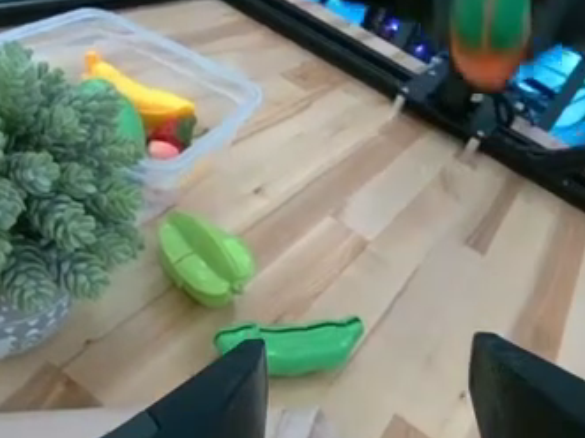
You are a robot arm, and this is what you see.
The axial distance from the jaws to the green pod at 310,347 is 21.1 cm.
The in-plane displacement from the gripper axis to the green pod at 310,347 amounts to 1.3 cm to the left and 11.1 cm down.
